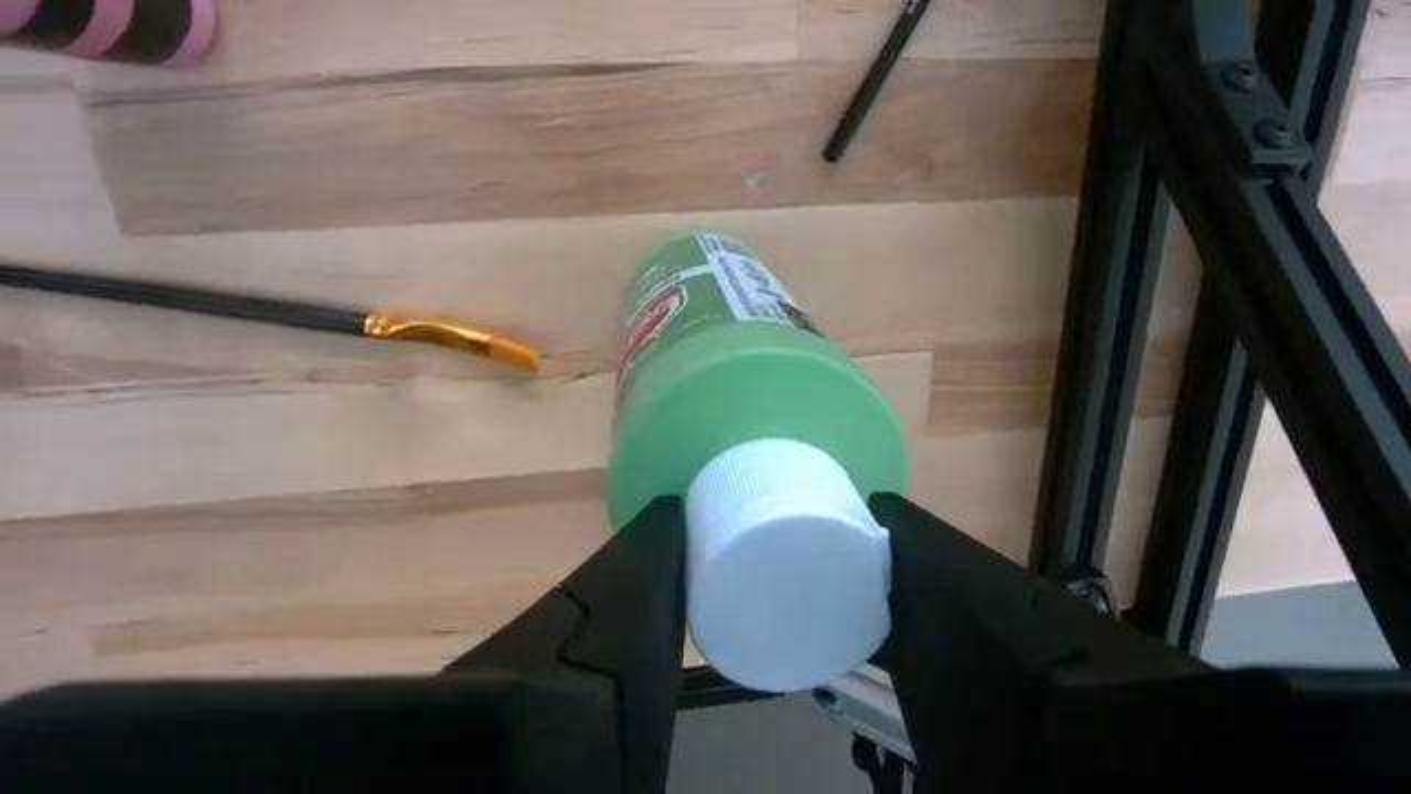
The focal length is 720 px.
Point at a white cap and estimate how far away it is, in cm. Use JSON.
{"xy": [785, 539], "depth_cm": 8.3}
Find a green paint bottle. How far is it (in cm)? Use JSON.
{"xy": [757, 431], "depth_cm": 10.2}
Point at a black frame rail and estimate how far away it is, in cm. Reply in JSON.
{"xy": [1222, 87], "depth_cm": 18.1}
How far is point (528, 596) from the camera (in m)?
0.27
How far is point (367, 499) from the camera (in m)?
0.25
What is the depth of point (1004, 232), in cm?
23.9
